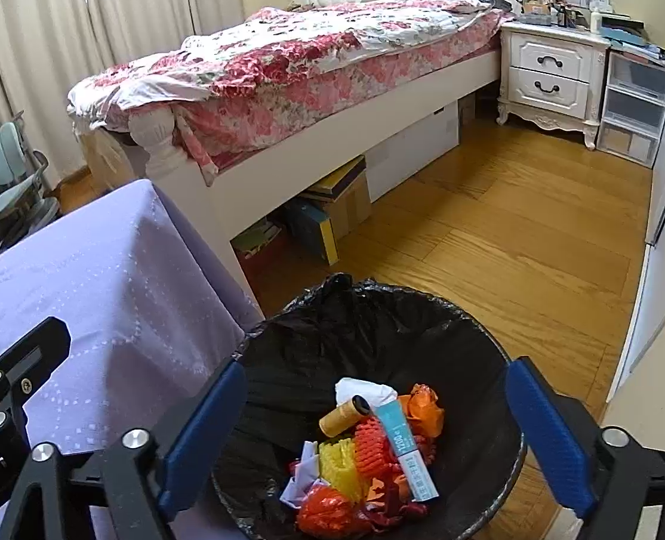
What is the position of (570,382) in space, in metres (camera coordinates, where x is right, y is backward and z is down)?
(0.537, -0.687, 0.265)

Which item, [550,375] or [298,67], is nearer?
[550,375]

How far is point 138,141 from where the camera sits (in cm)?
61.4

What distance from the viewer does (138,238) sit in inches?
12.01

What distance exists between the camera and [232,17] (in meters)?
2.694

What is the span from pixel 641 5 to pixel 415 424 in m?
2.197

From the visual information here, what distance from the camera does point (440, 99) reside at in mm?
1297

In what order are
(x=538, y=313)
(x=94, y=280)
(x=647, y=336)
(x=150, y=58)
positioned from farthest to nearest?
(x=150, y=58) → (x=538, y=313) → (x=647, y=336) → (x=94, y=280)

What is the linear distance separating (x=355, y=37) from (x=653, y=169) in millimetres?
1441

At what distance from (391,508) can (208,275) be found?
34.7 cm

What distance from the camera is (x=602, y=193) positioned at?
1148 millimetres

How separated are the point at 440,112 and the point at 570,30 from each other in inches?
32.35

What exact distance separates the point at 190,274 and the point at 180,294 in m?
0.036

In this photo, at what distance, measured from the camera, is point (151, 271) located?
1.020 ft

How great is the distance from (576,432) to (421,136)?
1.413 metres

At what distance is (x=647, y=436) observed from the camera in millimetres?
266

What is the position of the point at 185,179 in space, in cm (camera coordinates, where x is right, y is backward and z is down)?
(-30.1, -68.7, -18.0)

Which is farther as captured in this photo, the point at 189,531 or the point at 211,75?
the point at 211,75

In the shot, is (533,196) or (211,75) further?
(533,196)

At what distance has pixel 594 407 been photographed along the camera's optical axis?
62.3cm

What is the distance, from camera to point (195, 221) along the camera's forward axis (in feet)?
2.430

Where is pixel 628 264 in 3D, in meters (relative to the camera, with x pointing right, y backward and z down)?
(0.917, -0.877, -0.016)

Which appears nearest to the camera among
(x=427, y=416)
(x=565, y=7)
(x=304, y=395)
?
(x=427, y=416)
